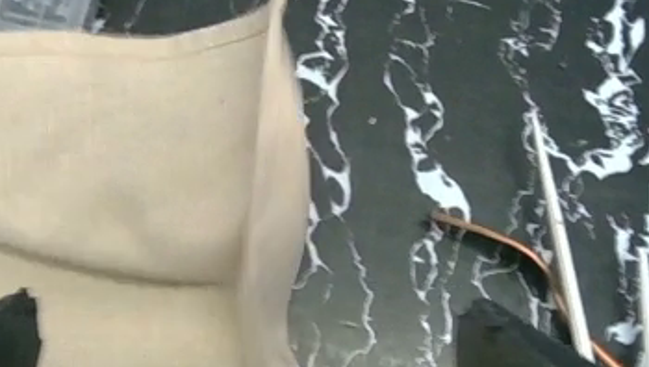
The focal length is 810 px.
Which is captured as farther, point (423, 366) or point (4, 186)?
point (423, 366)

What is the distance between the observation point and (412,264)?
0.36 m

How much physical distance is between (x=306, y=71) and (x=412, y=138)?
2.28 inches

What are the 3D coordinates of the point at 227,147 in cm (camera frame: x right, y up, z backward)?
(-4.0, 1.5, -32.9)

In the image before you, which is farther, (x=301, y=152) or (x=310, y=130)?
(x=310, y=130)

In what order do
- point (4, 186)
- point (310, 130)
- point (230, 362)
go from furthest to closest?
point (310, 130) > point (230, 362) > point (4, 186)

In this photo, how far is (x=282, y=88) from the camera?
0.33 metres

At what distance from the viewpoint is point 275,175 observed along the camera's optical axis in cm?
32.0

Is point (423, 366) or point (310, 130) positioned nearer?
point (423, 366)

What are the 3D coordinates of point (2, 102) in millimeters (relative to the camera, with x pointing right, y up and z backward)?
(-127, 32, -313)

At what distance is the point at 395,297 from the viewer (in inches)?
13.90

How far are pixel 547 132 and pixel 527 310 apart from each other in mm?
84

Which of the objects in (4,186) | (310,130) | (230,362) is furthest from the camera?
(310,130)

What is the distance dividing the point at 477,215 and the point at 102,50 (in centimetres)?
17.8

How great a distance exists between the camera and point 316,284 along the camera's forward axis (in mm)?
351

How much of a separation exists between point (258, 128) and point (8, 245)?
0.12 meters

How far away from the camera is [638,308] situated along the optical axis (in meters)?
0.36

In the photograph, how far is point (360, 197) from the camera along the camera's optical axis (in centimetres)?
36.4

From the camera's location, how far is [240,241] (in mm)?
326

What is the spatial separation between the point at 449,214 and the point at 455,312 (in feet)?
0.14

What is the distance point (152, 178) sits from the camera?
0.33 meters

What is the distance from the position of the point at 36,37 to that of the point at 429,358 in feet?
0.69

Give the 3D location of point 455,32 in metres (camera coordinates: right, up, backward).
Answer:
(0.062, 0.072, -0.390)
